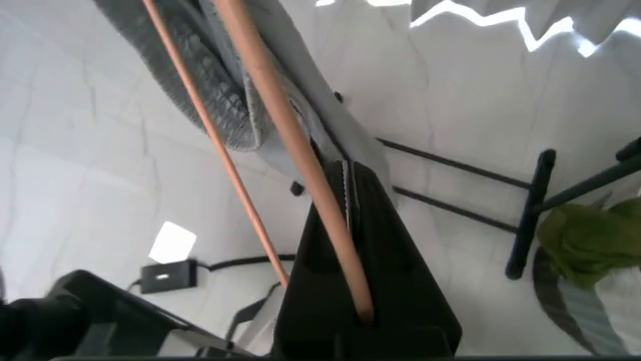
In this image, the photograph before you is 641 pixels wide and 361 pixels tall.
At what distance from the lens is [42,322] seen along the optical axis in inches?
14.79

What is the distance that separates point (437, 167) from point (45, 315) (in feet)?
3.35

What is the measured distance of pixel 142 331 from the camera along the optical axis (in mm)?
431

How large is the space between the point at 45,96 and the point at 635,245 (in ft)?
7.45

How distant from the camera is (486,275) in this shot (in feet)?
3.14

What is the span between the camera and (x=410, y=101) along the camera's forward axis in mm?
1156

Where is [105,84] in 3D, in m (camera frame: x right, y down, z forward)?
(-1.066, -0.480, 1.599)

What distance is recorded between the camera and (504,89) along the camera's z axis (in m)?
1.08

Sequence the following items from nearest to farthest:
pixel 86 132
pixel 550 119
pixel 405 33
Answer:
1. pixel 550 119
2. pixel 405 33
3. pixel 86 132

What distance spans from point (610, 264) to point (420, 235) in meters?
0.54

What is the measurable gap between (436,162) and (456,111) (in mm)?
195

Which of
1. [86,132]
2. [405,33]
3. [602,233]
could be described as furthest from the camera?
[86,132]

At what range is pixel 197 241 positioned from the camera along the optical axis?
1204 millimetres

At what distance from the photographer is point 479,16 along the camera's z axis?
114.9cm

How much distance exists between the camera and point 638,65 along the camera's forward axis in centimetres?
98.5

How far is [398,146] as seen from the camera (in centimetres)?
111.6

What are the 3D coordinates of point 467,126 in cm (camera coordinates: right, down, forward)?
(49.9, -18.1, 108.0)

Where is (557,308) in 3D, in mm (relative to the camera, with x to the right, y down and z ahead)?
(609, 325, 811)

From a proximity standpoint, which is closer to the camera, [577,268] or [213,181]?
[577,268]

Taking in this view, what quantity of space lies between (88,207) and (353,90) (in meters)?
1.20

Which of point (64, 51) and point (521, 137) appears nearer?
point (521, 137)

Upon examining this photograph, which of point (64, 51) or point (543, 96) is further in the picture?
point (64, 51)

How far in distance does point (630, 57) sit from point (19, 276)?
238.1cm
